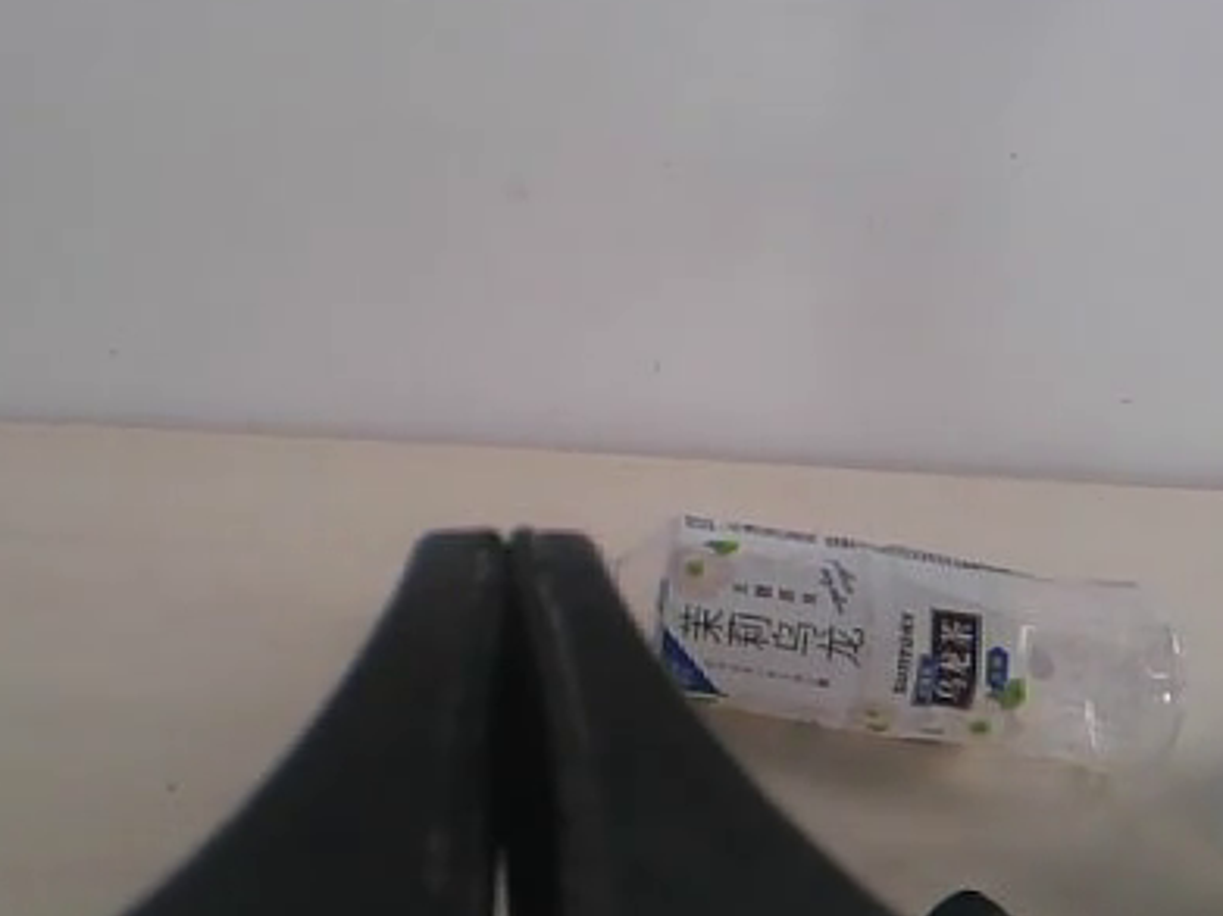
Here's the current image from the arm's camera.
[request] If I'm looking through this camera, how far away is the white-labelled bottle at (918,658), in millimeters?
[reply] The camera is 501 mm from the white-labelled bottle at (918,658).
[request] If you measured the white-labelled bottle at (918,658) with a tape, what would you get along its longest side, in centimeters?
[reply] Maybe 17.8 cm.
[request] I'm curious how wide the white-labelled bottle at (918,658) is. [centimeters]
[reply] It's about 6.0 cm across.
